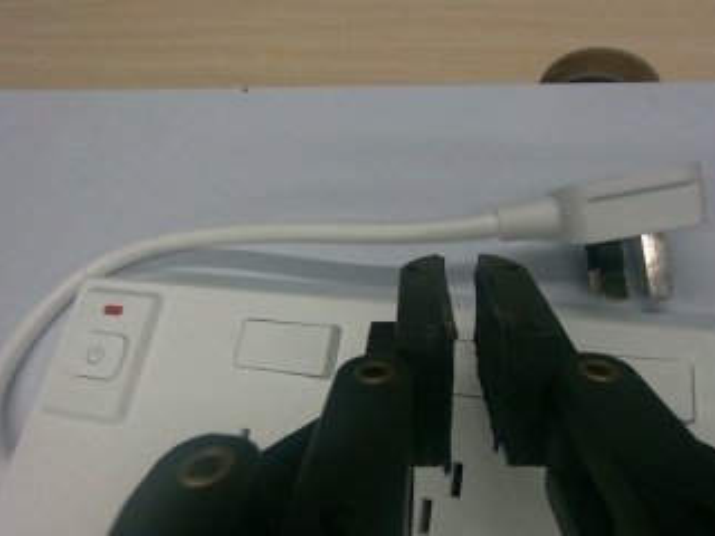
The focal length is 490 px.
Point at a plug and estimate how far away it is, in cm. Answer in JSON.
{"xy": [611, 217], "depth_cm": 12.1}
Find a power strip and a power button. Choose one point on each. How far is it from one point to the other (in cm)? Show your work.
Power strip: at (186, 360), depth: about 13.8 cm
Power button: at (97, 353), depth: about 14.2 cm
Offset in the image plane: about 2.8 cm
Depth offset = 14.2 - 13.8 = 0.4 cm
Distance = sqrt(offset in the image plane^2 + depth offset^2) = sqrt(2.8^2 + 0.4^2) = 2.8 cm
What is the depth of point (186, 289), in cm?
14.7
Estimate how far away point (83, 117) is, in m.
0.222
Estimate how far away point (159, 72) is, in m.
0.254
